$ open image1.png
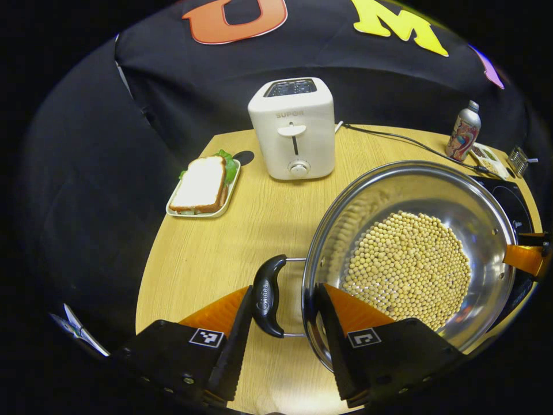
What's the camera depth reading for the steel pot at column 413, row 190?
Roughly 165 millimetres
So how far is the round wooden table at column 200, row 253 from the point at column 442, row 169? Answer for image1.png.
Roughly 320 millimetres
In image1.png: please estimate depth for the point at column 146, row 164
Roughly 429 millimetres
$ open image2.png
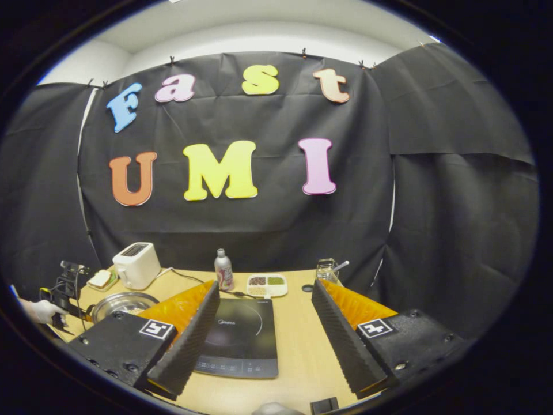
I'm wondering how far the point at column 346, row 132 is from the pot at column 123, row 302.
Roughly 1308 millimetres
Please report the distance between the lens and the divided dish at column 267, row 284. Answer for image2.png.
Roughly 697 millimetres
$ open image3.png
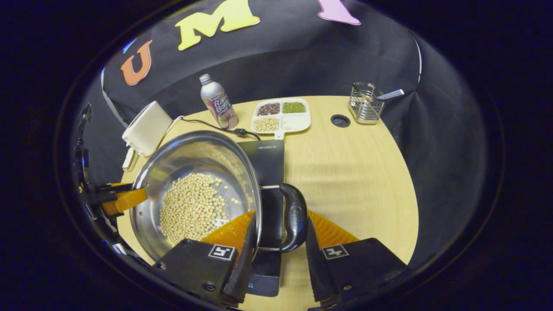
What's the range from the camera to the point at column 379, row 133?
Roughly 293 millimetres
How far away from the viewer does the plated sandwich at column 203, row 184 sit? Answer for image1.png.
Roughly 262 millimetres
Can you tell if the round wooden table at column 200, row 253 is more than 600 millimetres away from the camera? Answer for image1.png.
No
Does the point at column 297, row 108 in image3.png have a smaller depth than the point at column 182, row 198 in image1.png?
No
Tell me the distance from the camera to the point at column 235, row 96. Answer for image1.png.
Roughly 468 millimetres
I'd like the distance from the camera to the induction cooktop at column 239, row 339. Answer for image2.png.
Roughly 355 millimetres
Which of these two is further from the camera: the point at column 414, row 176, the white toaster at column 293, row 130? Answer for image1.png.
The white toaster at column 293, row 130
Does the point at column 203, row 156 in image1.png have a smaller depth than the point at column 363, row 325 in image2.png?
No
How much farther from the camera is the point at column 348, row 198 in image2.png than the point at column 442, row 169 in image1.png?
775 millimetres
